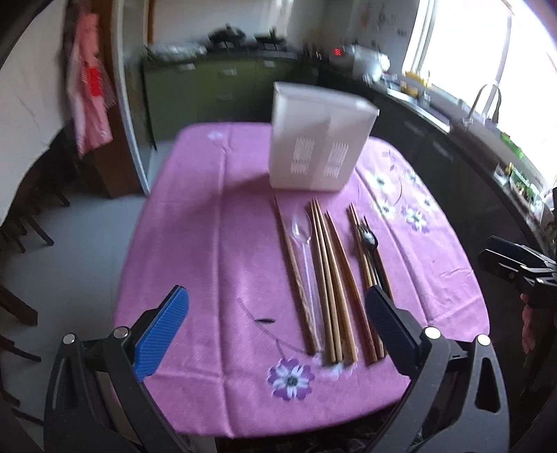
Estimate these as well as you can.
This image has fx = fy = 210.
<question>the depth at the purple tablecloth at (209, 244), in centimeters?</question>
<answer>26.4 centimeters or so.</answer>
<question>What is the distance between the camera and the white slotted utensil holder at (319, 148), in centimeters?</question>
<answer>Maybe 28.6 centimeters.</answer>
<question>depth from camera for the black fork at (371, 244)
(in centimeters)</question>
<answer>Looks like 28.4 centimeters.</answer>
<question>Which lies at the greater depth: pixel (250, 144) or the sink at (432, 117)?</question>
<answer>The sink at (432, 117), it's more distant.</answer>
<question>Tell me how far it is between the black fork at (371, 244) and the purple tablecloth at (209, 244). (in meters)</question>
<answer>Close to 0.221 meters.</answer>
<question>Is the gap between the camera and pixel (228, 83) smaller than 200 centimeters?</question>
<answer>Yes.</answer>
